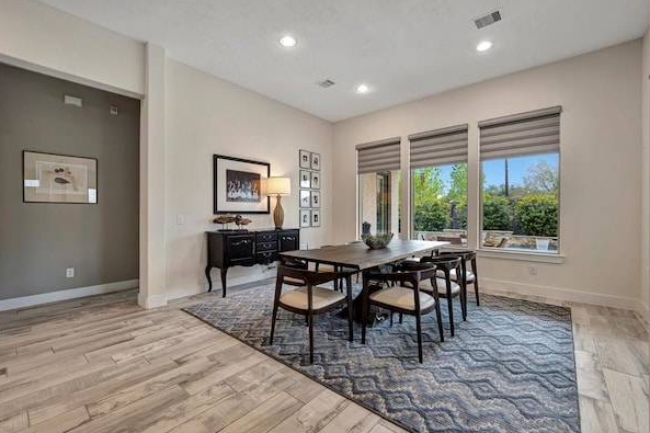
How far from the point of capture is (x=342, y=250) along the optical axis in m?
3.11

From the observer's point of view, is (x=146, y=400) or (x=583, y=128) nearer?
(x=146, y=400)

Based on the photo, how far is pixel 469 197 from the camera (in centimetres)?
449

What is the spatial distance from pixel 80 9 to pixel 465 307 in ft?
15.9

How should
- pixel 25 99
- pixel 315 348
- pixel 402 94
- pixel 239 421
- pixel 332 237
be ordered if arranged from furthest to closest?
pixel 332 237 → pixel 402 94 → pixel 25 99 → pixel 315 348 → pixel 239 421

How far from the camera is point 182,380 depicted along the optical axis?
1.95 m

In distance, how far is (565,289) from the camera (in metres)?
3.77

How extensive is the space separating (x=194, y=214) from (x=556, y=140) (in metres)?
4.90

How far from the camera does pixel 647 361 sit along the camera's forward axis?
2.24m

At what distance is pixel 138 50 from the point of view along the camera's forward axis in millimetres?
3336

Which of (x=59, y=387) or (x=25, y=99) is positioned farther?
(x=25, y=99)

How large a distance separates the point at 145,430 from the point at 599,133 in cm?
513

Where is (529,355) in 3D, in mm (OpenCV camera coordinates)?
(1595, 1083, 2316)

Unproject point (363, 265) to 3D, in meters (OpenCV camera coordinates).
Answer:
(0.30, 0.39, 2.34)

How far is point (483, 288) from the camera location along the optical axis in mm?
4294

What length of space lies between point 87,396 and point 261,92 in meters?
4.32

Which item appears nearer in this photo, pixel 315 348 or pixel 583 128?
pixel 315 348

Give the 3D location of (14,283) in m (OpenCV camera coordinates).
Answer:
(-3.63, 0.78, 3.33)

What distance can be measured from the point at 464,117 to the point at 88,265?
19.1 ft

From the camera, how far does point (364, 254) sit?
281 centimetres

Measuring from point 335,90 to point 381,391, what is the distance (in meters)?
4.16

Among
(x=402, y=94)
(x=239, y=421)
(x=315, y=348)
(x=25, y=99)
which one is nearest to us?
(x=239, y=421)

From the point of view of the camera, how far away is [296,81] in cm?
430
